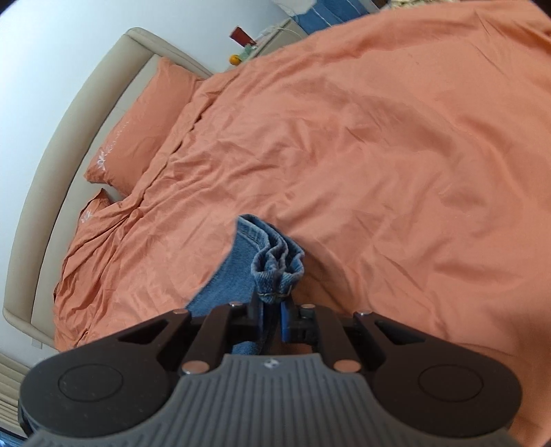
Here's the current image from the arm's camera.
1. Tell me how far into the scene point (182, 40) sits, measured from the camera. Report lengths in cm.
about 106.0 cm
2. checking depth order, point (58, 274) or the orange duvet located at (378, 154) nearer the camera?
the orange duvet located at (378, 154)
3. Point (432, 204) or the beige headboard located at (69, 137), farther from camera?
the beige headboard located at (69, 137)
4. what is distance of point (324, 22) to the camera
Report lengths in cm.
about 102.9 cm
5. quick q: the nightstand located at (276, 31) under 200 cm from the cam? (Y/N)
Y
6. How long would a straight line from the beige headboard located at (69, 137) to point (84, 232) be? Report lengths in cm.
about 54.8 cm
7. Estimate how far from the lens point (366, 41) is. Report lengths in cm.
about 24.8 cm
